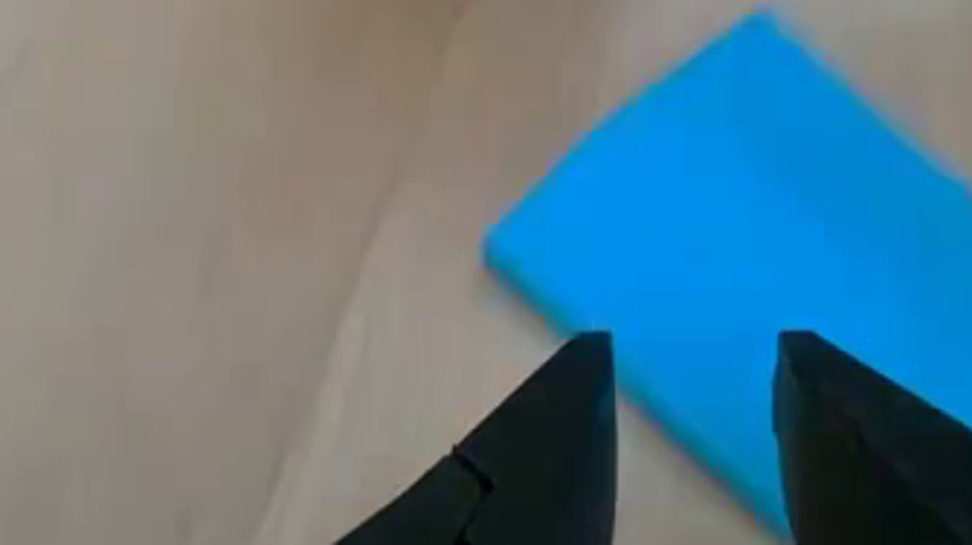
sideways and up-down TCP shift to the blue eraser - 0.5 inches right and 0.0 inches up
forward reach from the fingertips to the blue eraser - 1.8 inches
